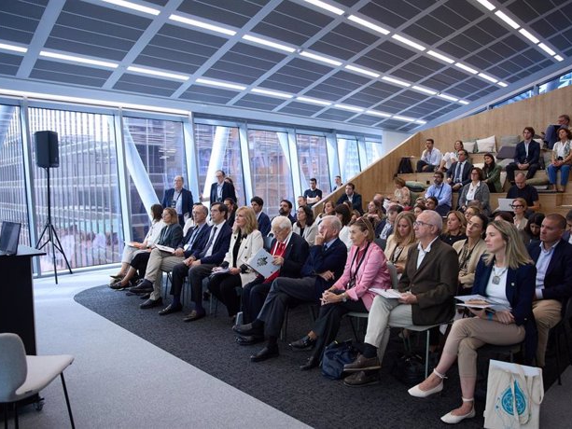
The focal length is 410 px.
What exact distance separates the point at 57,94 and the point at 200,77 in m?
2.71

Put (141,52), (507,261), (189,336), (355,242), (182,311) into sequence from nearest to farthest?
1. (507,261)
2. (355,242)
3. (189,336)
4. (182,311)
5. (141,52)

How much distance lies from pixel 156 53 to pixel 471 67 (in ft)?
27.1

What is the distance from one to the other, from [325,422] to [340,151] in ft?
39.9

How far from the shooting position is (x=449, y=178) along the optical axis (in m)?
7.61

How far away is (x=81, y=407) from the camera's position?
2795mm

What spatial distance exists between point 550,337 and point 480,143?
5.77m

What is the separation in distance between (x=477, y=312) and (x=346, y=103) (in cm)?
980

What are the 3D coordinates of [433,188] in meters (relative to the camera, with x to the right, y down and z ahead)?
(2.63, -0.46, 7.27)

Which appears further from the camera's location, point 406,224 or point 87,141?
point 87,141

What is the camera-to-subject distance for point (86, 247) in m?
8.45

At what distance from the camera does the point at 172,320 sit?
4.67 m

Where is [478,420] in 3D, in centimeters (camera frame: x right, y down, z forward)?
(118, 126, 249)

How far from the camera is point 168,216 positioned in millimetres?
5980

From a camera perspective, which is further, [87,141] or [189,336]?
[87,141]

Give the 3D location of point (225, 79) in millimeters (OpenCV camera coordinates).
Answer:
(-1321, -2944, 8996)

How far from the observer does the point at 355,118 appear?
13.0 m

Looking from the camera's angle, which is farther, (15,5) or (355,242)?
(15,5)

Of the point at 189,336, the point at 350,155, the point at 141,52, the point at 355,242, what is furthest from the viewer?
the point at 350,155

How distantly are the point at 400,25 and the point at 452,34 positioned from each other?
1.56m

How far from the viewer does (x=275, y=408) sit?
272 centimetres

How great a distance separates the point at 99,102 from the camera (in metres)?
8.47

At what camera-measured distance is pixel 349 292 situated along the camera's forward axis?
10.8 ft
